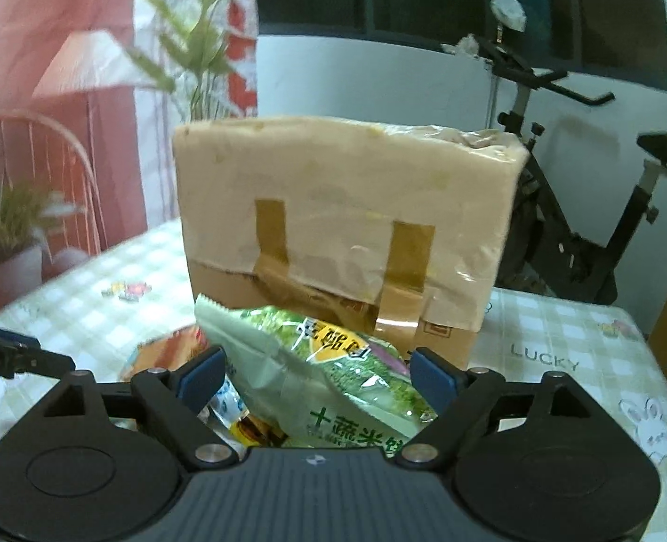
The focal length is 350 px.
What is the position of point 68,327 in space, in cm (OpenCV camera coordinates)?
(-34.7, 7.6, 36.1)

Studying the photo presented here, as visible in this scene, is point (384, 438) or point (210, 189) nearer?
point (384, 438)

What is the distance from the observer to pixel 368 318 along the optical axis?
0.268m

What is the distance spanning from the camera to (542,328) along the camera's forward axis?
1.301 feet

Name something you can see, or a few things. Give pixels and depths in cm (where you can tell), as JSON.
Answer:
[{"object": "exercise bike", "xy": [566, 259]}, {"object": "pale green bag", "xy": [319, 378], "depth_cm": 16.5}]

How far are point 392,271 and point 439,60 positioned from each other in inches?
57.40

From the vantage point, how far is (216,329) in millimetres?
190

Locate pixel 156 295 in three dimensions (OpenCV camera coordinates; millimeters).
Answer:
(-244, 34, 443)

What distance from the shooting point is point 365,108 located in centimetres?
127.3

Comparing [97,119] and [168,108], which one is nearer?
[97,119]

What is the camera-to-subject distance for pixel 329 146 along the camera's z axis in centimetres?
22.3

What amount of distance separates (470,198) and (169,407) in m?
0.193

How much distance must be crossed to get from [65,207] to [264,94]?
0.827 meters

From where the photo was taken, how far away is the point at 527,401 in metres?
0.079

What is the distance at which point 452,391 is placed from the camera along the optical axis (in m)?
0.094

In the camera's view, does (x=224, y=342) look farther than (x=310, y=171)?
No

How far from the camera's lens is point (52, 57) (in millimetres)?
367

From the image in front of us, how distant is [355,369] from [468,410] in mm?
99
